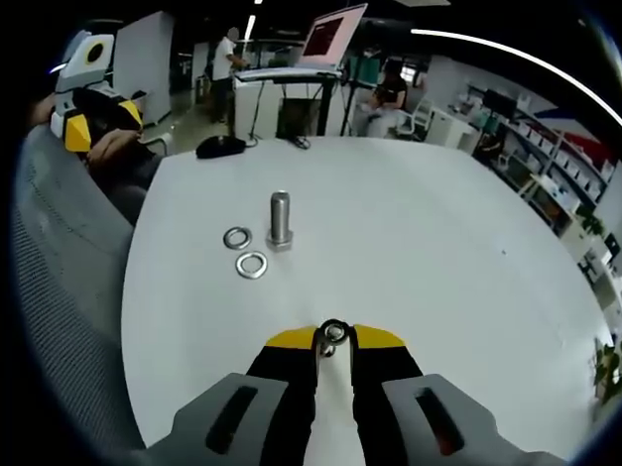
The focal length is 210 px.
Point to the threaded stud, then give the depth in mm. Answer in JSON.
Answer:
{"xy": [279, 220], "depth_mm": 215}

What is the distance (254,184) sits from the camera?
0.332m

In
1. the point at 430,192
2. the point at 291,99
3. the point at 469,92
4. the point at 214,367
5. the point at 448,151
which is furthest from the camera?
the point at 469,92

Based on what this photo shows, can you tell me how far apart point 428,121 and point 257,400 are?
3.901 m

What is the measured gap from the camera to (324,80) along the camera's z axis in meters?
0.507

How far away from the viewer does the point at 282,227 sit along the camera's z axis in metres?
0.223

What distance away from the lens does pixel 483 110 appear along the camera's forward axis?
8.421ft

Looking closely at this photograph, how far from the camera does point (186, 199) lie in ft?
0.955

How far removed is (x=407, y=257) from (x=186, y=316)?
26.8 centimetres

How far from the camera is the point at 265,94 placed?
1.651 metres

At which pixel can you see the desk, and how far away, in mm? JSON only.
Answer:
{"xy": [441, 255], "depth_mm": 263}

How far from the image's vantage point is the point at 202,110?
11.805 ft

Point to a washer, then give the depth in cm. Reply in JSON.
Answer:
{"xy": [334, 331], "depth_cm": 11.9}

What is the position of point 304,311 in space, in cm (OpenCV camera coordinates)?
(-0.7, 7.5, 19.1)

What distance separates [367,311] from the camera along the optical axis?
196 millimetres

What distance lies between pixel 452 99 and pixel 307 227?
526.1 cm

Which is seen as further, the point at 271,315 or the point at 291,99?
the point at 291,99

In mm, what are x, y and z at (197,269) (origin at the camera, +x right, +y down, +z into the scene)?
(-127, 40, 209)

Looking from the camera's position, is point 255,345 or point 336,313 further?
point 336,313

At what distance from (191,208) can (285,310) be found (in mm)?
208
